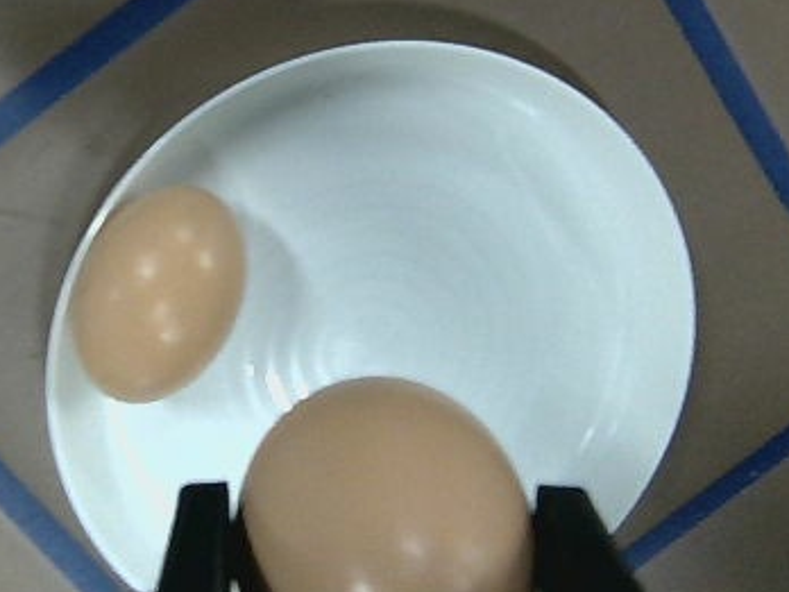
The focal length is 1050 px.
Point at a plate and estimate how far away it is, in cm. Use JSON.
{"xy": [461, 230], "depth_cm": 30.3}
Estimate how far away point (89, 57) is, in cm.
27.8
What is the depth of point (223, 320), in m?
0.267
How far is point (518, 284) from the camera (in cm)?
31.0
